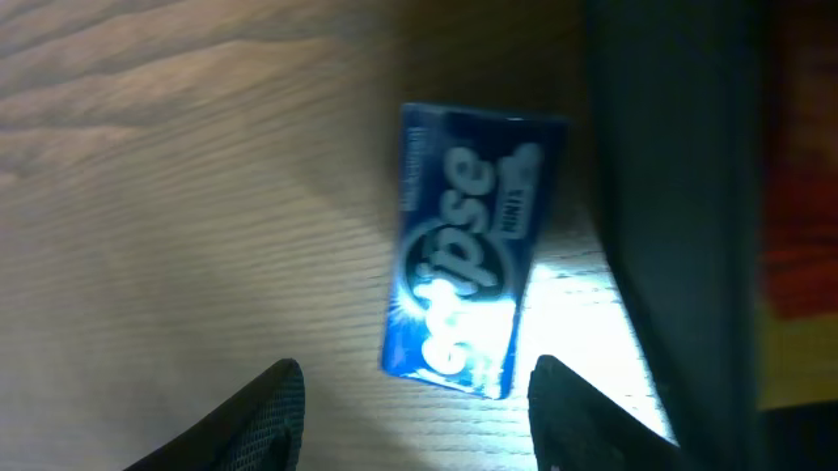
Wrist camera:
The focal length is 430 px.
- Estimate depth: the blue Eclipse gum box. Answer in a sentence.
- The camera is separated from the blue Eclipse gum box by 9.7cm.
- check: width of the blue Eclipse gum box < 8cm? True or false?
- true
